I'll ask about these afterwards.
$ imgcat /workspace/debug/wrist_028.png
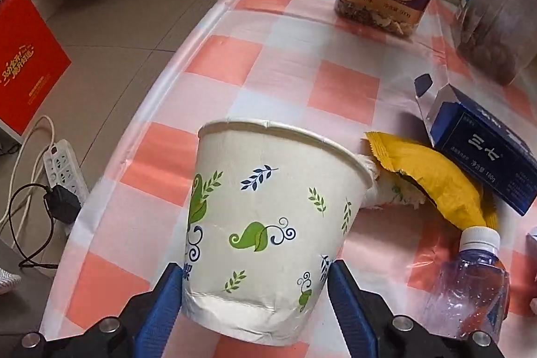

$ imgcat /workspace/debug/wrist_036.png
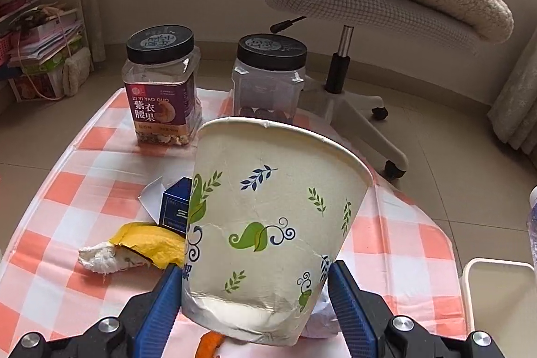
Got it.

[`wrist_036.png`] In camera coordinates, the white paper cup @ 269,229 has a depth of 100 millimeters.
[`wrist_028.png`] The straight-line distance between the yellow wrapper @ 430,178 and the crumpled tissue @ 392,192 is 29 millimeters.
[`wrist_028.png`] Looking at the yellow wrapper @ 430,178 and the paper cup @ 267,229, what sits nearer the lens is the paper cup.
